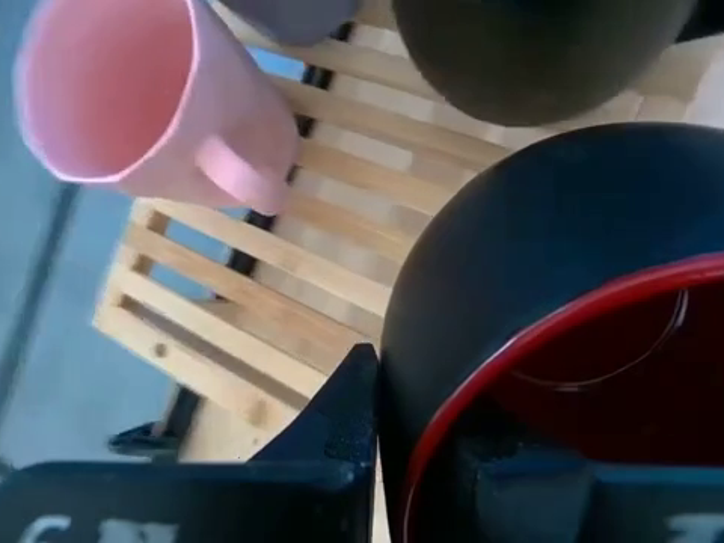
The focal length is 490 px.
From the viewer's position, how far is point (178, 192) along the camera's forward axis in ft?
0.665

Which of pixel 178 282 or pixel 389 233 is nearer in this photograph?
pixel 389 233

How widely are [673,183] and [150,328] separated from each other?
281 millimetres

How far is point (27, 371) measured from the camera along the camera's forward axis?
170.5 cm

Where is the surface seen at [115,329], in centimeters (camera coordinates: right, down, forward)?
(-15.5, 3.7, 29.8)

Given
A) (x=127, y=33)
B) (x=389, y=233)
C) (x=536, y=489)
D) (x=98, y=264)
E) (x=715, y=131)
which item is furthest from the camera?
(x=98, y=264)

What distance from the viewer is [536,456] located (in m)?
0.060

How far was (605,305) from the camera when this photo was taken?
0.064 m

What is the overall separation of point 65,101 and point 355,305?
0.160m

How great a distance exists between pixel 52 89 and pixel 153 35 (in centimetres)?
4.7

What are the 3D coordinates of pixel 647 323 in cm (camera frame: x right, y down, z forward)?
(8.4, 1.5, 14.6)

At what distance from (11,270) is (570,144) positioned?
2.152m

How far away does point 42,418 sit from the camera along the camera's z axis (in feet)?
5.463

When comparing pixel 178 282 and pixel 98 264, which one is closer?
pixel 178 282

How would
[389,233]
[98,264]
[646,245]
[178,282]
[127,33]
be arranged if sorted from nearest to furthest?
[646,245]
[127,33]
[389,233]
[178,282]
[98,264]

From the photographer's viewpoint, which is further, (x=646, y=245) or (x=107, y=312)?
(x=107, y=312)

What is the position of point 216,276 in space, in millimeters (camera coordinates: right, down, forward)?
(-84, 3, 278)

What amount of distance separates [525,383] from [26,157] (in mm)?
2137

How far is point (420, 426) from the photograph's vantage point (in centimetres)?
7.4

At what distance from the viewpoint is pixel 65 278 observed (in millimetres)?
1672

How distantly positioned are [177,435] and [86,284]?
55.93 inches

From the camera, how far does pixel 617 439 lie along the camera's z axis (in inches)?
5.71

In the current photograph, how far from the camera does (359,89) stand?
0.267 meters
